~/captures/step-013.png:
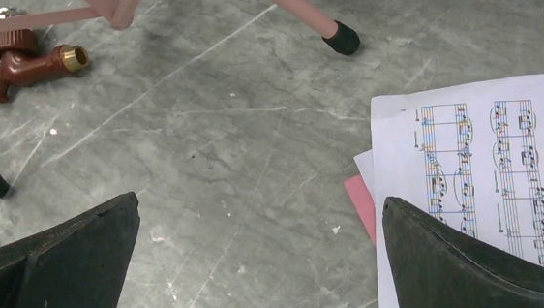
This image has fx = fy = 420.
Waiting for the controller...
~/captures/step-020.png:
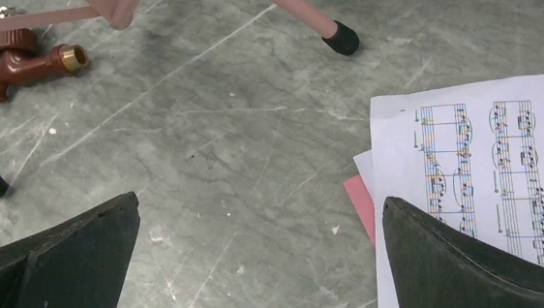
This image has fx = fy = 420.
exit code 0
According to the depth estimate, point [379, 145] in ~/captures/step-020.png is 29 cm from the camera.
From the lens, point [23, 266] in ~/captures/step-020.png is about 8 cm away.
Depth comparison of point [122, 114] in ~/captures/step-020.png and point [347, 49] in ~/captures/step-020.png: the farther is point [122, 114] in ~/captures/step-020.png.
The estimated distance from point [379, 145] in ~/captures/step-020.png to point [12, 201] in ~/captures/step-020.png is 32 cm.
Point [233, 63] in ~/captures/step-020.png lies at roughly 35 cm from the camera.
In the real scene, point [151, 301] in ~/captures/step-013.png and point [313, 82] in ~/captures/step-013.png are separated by 20 cm, point to point.
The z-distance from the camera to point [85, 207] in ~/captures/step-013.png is 35 cm.
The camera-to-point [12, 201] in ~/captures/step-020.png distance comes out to 37 cm.
